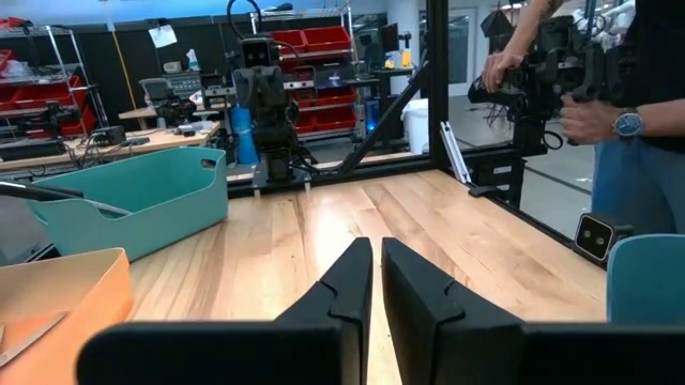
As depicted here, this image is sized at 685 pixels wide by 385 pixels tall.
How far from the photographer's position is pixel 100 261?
16.00 inches

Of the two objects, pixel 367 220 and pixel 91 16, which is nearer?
pixel 367 220

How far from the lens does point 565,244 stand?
1.487 feet

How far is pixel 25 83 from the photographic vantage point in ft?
13.935

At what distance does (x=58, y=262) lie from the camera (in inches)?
15.72

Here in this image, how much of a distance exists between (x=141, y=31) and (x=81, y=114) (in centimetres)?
256.0

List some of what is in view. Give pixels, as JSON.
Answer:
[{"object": "person", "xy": [627, 74]}]

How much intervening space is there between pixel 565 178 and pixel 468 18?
2.692 meters

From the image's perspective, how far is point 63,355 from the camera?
302mm

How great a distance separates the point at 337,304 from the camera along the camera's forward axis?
0.212 feet

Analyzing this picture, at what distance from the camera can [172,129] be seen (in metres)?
2.377

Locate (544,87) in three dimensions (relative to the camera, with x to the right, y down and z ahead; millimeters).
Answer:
(451, -247, 779)

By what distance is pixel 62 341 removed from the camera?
29.7 centimetres

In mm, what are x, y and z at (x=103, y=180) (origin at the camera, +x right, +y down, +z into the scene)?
(-426, -28, 605)

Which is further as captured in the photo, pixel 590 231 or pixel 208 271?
pixel 208 271

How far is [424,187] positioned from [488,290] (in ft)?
1.123

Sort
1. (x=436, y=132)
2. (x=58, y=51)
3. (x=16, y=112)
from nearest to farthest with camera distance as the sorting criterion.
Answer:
1. (x=436, y=132)
2. (x=16, y=112)
3. (x=58, y=51)

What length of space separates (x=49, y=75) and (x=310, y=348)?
229.41 inches
